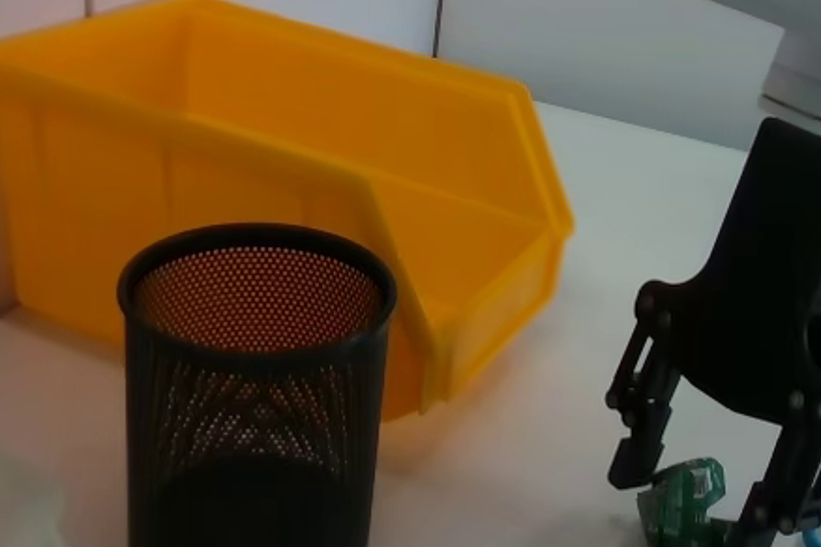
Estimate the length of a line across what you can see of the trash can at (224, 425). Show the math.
Real span ≈ 7.5 cm
Opposite edges: (128, 425), (379, 425)
Span in pixels = 379 - 128 = 251 px
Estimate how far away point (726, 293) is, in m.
0.36
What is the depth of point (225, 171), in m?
0.42
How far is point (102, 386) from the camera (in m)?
0.46
